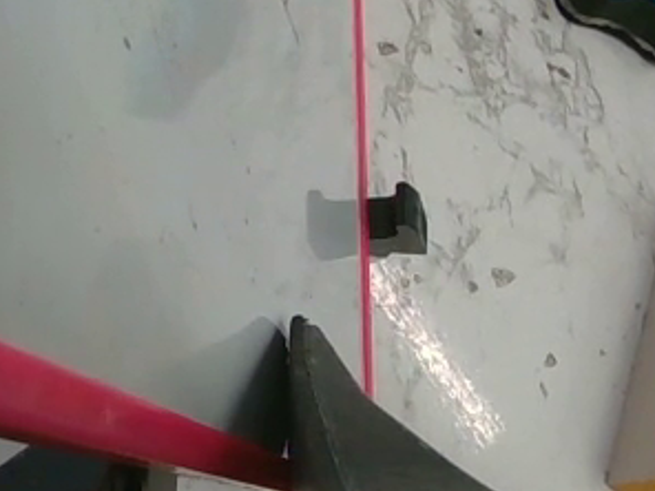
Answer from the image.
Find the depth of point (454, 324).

294 mm from the camera.

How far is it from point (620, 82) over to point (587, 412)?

Around 150 mm.

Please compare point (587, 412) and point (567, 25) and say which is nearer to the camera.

Point (587, 412), I think.

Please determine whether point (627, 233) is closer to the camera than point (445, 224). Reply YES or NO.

NO

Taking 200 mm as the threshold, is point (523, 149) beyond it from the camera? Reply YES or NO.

YES

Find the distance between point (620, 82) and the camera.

Point (620, 82) sits about 385 mm away.

